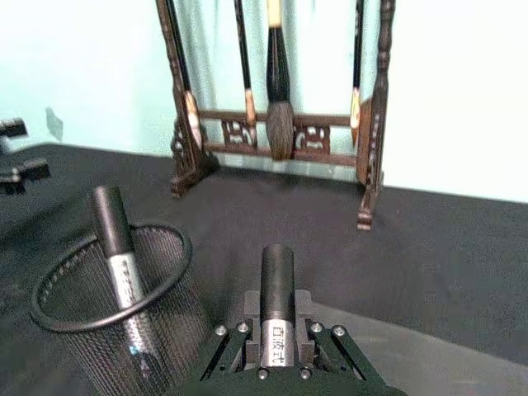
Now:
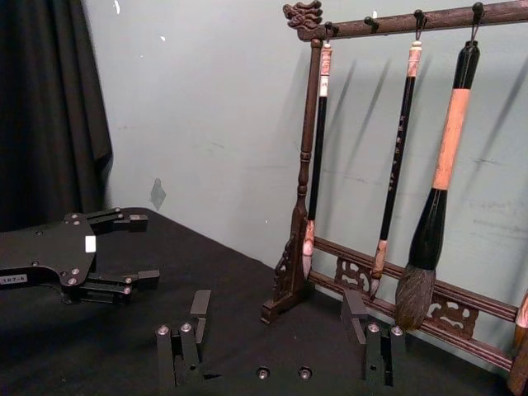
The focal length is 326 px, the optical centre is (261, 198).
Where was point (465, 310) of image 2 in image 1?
[321, 131]
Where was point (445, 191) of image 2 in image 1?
[279, 28]
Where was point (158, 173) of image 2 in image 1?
[46, 101]
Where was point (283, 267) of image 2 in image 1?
[178, 144]
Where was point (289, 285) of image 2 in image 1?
[191, 161]
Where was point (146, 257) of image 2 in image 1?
[56, 180]
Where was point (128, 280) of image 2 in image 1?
[15, 171]
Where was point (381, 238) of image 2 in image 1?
[246, 88]
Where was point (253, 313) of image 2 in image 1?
[165, 193]
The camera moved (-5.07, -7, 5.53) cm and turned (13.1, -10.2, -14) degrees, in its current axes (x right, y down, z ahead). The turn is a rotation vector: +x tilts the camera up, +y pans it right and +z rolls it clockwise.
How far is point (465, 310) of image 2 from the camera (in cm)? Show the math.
Match in image 1: (321, 131)
Lens distortion: small
Corrected for the turn = (321, 131) rotated by (-13.1, 10.2, 14) degrees = (388, 229)
Shift in y = 229 − 310 = -81 px
Pixels from centre = 229 − 198 = 31 px
Depth = (focal length × move down − pixels from centre × move ahead) / shift = (326 × (-7) − 31 × 5.53) / (-81) = (-2282 − 171.43) / (-81) = -2453.43 / (-81) = 30.3 cm
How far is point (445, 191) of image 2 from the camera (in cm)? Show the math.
Match in image 1: (279, 28)
Lens distortion: small
Corrected for the turn = (279, 28) rotated by (-13.1, 10.2, 14) degrees = (364, 125)
Shift in x = 364 − 445 = -81 px
Pixels from centre = 364 − 261 = 103 px
Depth = (focal length × move right − pixels from centre × move ahead) / shift = (326 × (-5.07) − 103 × 5.53) / (-81) = (-1652.82 − 569.59) / (-81) = -2222.41 / (-81) = 27.4 cm
